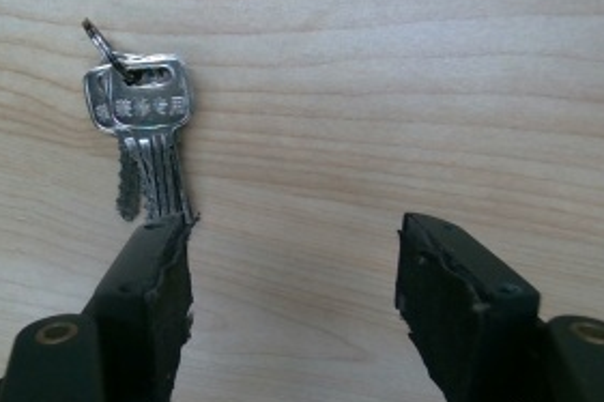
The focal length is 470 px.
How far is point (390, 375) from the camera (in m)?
0.156
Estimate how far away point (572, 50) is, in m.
0.133
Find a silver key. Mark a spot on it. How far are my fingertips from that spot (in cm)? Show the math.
Where the fingertips would meet: pixel (294, 250), depth ~ 11.2 cm
Silver key: pixel (138, 89), depth ~ 13.6 cm
Ahead = object depth - fingertip depth = 13.6 - 11.2 = 2.4 cm
Right of the fingertips ~ -4.3 cm
Down from the fingertips ~ -4.6 cm
Straight-line distance = sqrt(ahead**2 + right**2 + down**2) = sqrt(2.4**2 + (-4.3)**2 + (-4.6)**2) = 6.7 cm
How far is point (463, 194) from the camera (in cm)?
14.3
